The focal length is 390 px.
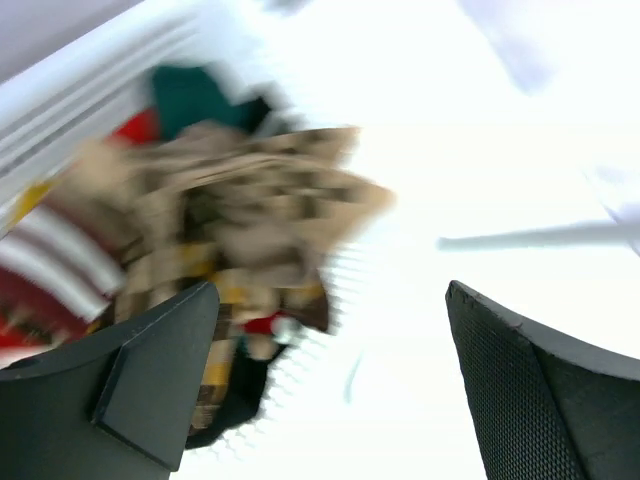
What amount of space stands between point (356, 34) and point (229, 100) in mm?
224

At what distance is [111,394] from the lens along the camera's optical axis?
80 mm

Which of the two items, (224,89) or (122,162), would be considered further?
(224,89)

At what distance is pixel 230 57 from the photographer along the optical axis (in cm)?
32.3

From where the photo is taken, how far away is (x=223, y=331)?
24.9 cm

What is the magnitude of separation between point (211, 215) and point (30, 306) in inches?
4.67

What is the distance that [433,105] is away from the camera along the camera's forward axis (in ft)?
1.631

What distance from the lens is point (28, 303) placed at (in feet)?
0.736

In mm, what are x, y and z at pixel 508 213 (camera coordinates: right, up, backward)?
(249, 37, -529)

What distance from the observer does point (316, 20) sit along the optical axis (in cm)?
44.0

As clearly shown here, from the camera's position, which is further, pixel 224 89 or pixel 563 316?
pixel 563 316

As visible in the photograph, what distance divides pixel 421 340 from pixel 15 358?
1.199ft

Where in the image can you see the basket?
(331, 290)

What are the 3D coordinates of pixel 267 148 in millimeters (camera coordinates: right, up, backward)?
(-42, 67, -283)

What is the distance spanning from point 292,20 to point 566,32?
35.1cm

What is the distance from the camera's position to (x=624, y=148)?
559 millimetres

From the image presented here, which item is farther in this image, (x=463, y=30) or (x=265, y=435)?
(x=463, y=30)

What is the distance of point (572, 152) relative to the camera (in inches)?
23.96
